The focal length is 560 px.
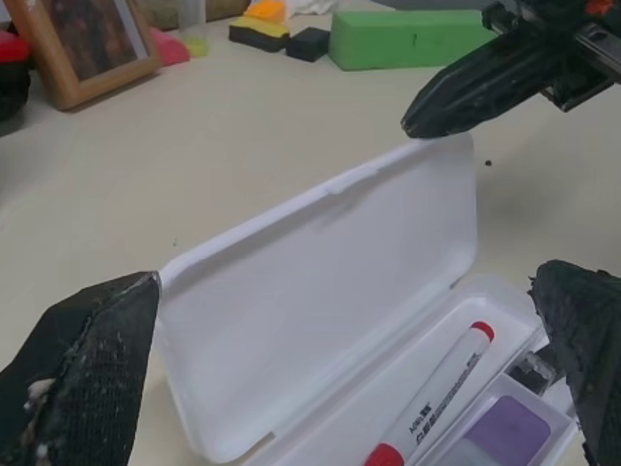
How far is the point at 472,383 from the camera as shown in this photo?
284 mm

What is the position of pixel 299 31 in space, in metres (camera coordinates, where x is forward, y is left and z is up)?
(0.747, 0.016, 0.268)

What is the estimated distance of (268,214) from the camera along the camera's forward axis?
0.214 metres

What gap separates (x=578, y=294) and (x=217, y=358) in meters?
0.160

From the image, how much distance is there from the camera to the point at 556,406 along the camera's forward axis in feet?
0.910

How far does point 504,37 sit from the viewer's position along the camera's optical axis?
263 millimetres

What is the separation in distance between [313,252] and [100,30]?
41.8cm

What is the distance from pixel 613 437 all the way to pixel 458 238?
9.78 inches

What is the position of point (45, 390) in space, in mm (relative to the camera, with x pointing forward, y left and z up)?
(62, 30, -18)

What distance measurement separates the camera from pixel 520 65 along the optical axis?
0.252 metres

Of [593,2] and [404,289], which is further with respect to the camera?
[404,289]

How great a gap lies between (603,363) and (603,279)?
14 millimetres

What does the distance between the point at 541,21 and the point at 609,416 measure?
0.216 metres

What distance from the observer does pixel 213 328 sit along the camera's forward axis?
21.8 cm

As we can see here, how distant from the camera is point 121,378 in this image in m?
0.081

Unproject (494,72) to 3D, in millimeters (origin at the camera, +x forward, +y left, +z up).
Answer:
(253, -83, 72)

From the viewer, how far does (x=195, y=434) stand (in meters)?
0.219

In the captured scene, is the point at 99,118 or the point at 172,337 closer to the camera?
the point at 172,337

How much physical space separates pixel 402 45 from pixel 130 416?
2.034 ft

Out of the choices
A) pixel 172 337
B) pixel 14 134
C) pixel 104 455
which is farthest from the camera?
pixel 14 134

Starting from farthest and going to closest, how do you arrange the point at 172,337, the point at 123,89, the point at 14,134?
the point at 123,89
the point at 14,134
the point at 172,337

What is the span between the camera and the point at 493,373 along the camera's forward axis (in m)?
0.292
